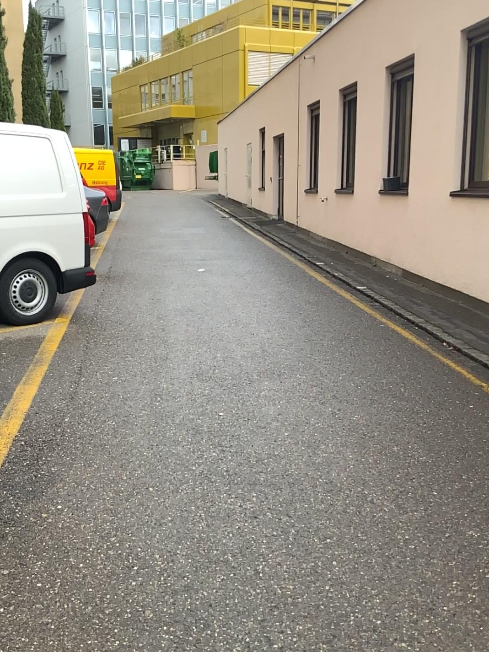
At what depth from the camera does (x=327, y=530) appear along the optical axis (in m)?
3.16

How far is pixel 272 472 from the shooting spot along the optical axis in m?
3.74

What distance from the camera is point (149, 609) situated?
2.55 metres

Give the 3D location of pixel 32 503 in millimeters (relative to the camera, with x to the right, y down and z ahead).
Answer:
(-971, 813, 3302)

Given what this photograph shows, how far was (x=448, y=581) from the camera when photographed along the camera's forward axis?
2.81 m

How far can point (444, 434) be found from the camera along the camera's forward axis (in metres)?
4.40

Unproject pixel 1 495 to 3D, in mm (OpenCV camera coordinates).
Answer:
(-1133, 796, 3354)

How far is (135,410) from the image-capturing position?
4516 mm

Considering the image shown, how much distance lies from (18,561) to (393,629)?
1.42m

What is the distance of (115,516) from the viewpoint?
3.21m

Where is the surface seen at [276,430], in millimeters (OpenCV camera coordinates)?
(186, 620, 4311)

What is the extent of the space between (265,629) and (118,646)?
49 centimetres

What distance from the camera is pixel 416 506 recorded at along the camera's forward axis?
342cm

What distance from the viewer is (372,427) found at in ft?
14.6
